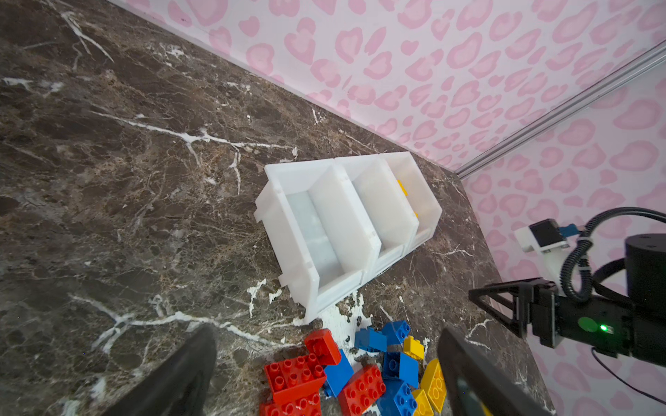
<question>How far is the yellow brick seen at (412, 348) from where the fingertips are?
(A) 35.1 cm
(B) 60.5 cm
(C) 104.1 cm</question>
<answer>A</answer>
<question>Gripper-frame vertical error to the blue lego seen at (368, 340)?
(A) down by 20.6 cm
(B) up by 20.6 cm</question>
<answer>A</answer>
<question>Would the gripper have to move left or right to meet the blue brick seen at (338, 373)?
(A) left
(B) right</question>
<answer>B</answer>
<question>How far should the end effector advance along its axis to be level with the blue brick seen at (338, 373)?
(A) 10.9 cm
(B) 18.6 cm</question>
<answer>A</answer>
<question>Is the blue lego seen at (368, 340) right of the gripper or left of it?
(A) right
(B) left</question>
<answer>A</answer>
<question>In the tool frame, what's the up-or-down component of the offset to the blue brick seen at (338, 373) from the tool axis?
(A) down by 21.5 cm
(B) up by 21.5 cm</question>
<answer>A</answer>
